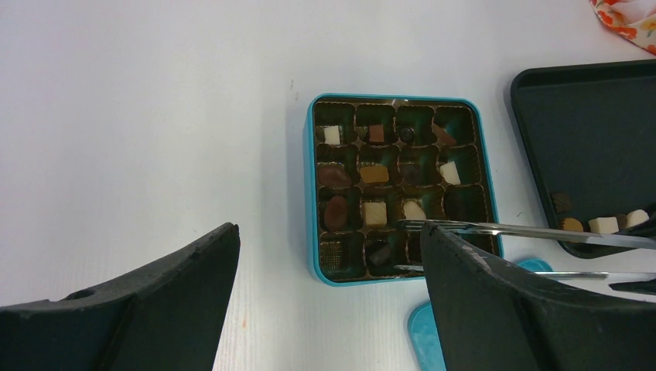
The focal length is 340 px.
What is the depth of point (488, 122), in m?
0.419
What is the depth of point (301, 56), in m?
0.395
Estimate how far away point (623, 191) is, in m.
0.428
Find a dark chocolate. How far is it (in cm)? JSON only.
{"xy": [336, 212], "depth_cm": 33.6}
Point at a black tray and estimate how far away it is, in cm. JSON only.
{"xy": [584, 106], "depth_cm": 45.1}
